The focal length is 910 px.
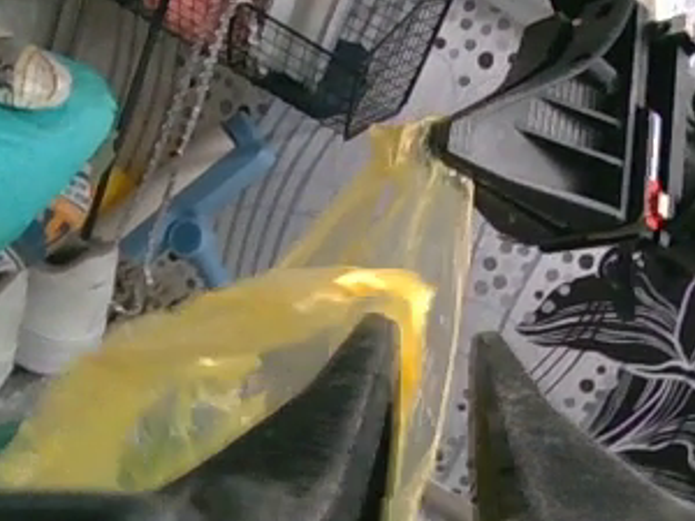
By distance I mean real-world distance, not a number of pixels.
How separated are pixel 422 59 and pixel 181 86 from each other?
278 mm

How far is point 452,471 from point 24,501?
963 mm

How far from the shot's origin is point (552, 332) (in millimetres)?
877

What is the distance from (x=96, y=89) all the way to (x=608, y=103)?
50.1 centimetres

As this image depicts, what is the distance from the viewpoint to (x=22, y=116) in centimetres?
61.9

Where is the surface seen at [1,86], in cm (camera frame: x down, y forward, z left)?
(-11.5, 61.4, 22.6)

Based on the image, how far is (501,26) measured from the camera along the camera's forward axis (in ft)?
2.620

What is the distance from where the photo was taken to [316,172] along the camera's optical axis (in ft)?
3.043

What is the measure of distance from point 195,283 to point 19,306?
21.5 centimetres

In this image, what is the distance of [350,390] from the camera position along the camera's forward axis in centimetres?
11.0

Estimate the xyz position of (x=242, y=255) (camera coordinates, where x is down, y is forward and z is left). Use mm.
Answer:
(-5, 998, 112)

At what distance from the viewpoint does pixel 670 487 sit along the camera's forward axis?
2.873 ft

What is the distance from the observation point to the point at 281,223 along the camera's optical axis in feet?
3.164

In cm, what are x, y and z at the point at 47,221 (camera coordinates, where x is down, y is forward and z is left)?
(-2.6, 61.4, 19.6)

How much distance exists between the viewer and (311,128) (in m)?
0.915

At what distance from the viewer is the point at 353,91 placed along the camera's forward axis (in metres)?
0.762

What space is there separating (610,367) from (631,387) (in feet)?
0.094

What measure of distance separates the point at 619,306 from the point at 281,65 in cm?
38.6
